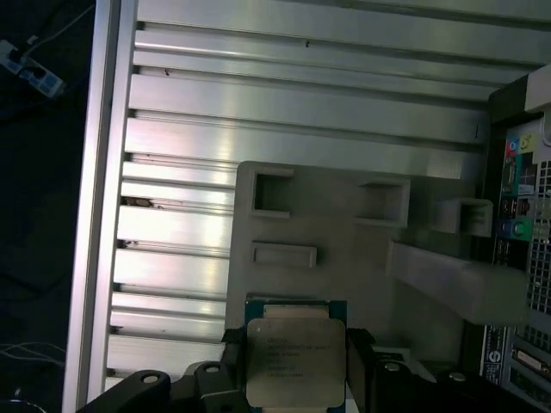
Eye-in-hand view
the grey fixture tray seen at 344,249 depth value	31cm
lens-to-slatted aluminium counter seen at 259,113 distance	31cm
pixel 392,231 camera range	31cm
